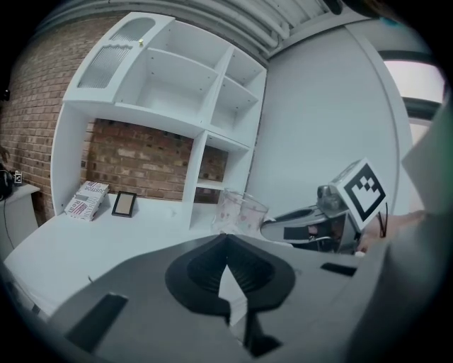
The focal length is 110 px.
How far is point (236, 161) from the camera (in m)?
0.687
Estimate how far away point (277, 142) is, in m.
0.839
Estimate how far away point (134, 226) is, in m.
0.399
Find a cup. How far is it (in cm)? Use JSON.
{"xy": [241, 211], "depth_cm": 15.2}
